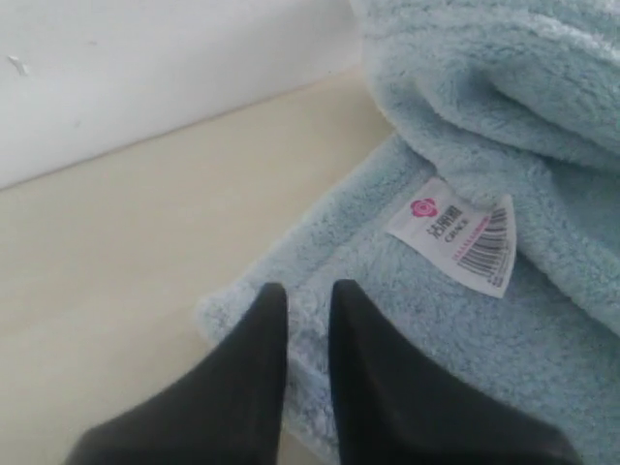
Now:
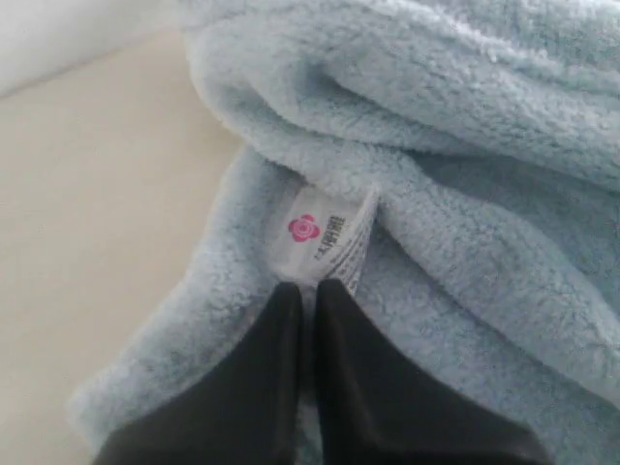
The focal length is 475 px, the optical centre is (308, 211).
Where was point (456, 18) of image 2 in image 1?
[612, 45]
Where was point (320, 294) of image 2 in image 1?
on the gripper
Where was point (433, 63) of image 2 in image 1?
[586, 81]
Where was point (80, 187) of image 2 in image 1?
[236, 176]
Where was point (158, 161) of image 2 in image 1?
[300, 161]
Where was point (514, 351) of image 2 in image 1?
out of view
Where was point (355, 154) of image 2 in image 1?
[493, 162]
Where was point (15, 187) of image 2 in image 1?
[184, 171]
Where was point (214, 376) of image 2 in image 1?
on the gripper
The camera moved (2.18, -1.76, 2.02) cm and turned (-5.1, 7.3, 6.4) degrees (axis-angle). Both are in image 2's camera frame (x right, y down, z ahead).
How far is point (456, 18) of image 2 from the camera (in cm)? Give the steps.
In image 1: (612, 45)
Lens distortion: small
Without the rotation = (612, 45) rotated by (5.1, -7.3, -6.4) degrees = (521, -20)
Parallax in x = 521 - 456 = 65 px
Pixels from centre = 521 - 308 = 213 px
Depth = (focal length × move right - pixels from centre × move ahead) / parallax = (475 × 2.18 - 213 × 2.02) / 65 = (1035.5 - 430.26) / 65 = 605.24 / 65 = 9.3 cm
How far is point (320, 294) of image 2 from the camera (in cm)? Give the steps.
In image 1: it moves with the camera, so can't triangulate
Estimated depth ≈ 10.7 cm
